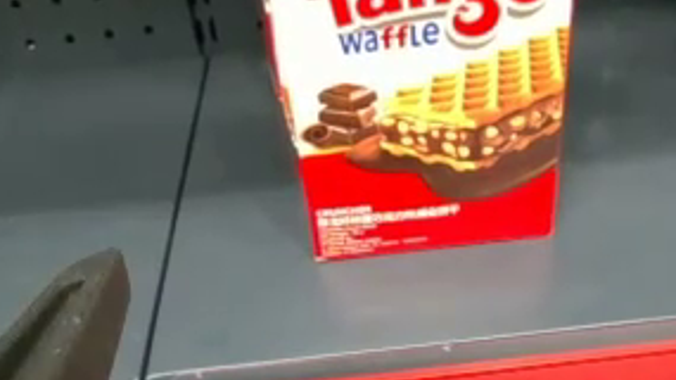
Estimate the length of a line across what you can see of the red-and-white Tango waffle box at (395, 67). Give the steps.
Actual size ≈ 10.6 cm
Opposite edges: (273, 67), (568, 67)
Size in the image = 568 - 273 = 295 px
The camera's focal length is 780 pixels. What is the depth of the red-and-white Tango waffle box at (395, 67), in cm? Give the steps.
Distance = focal length × actual size / size in the image = 780 × 10.6 / 295 = 28.0 cm
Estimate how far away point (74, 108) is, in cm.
43.7
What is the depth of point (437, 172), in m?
0.295
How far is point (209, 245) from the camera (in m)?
0.327
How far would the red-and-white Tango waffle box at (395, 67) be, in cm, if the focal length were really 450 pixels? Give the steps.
Distance = focal length × actual size / size in the image = 450 × 10.6 / 295 = 16.2 cm
